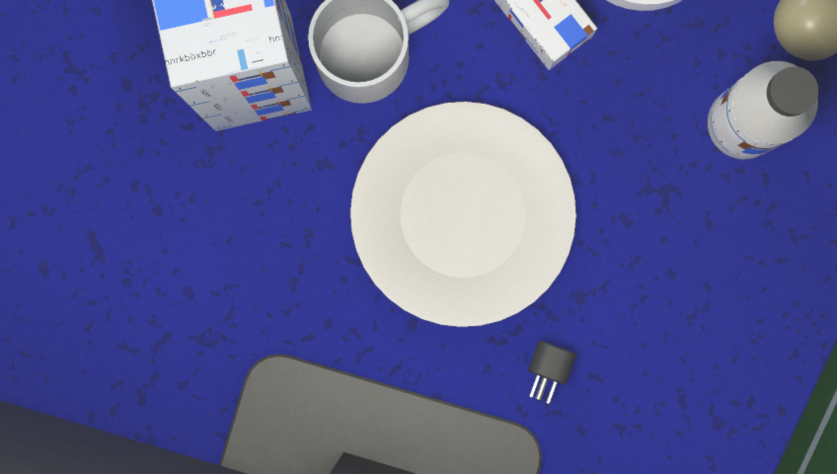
[request] Which sits closer to the camera, the box located at (233, 59) or the mug located at (366, 44), in this frame?
[A] the box
[B] the mug
[reply] A
[request] the camera and the plate located at (463, 213) less than 2 feet apart?
[A] Yes
[B] No
[reply] B
[request] please estimate depth for the surface at (283, 470)
[A] 3.9 feet
[B] 0.7 feet
[C] 1.3 feet
[D] 2.2 feet
[reply] A
[request] Need depth of the bottle located at (763, 110) from the camera.
[A] 7.1 feet
[B] 3.6 feet
[C] 14.0 feet
[D] 1.8 feet
[reply] B
